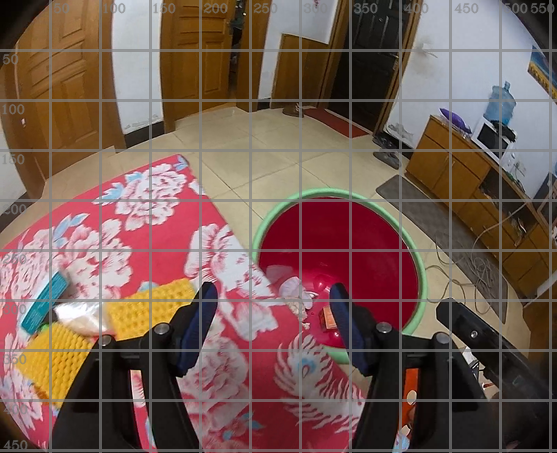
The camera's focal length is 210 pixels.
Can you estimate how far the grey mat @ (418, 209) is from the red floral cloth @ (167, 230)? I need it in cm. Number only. 153
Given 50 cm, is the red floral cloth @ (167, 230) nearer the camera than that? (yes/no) yes
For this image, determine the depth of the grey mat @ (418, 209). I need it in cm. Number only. 125
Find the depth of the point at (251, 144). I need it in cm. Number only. 148
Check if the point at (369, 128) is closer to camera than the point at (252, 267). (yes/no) no
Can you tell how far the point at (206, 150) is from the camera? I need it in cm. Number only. 137
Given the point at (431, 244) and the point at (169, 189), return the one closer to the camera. point at (169, 189)
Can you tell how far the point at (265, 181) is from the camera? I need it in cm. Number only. 121
